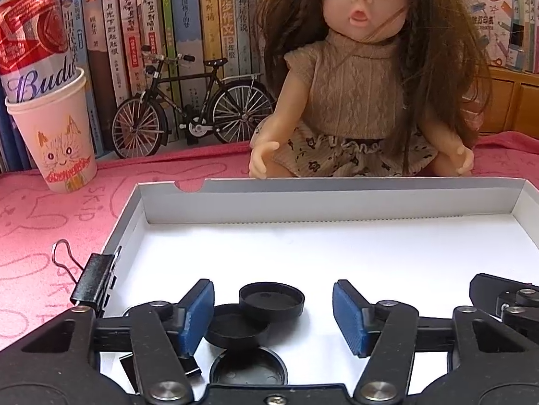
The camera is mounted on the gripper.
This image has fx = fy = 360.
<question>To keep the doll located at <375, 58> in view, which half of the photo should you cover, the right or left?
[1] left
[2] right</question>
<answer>1</answer>
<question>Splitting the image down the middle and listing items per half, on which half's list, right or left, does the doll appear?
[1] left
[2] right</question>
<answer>2</answer>
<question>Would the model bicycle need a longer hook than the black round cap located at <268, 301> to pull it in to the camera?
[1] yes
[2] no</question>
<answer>1</answer>
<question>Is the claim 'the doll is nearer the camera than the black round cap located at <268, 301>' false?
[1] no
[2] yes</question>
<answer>2</answer>
